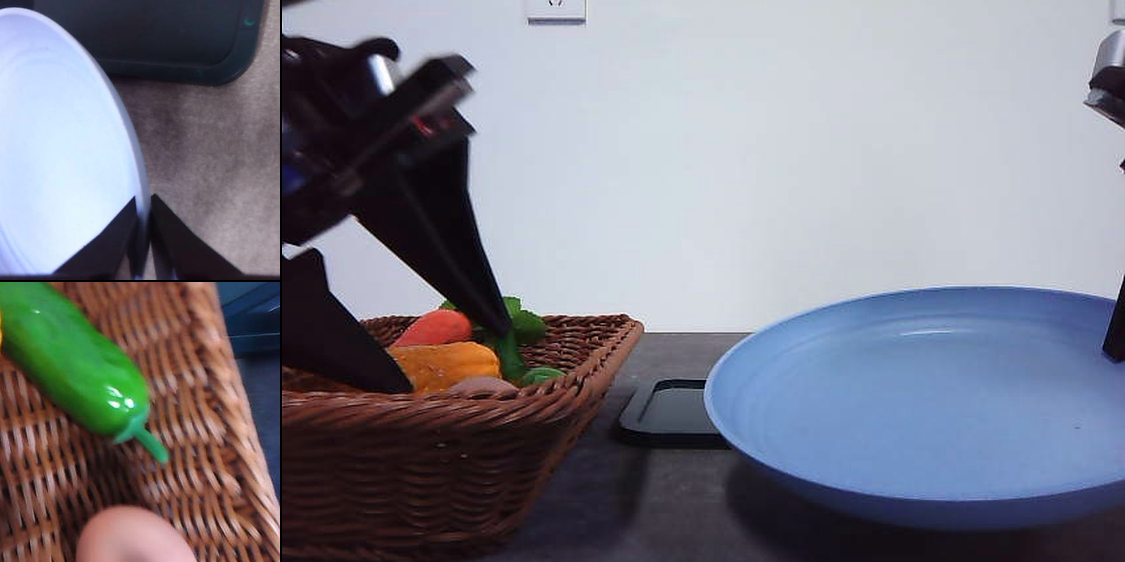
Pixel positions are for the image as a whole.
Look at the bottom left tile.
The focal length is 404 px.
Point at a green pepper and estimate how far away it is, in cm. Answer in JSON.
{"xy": [73, 355], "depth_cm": 14.6}
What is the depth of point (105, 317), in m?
0.174
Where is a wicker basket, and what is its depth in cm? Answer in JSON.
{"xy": [224, 444], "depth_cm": 16.0}
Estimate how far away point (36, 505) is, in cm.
16.5
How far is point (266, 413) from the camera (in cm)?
25.3
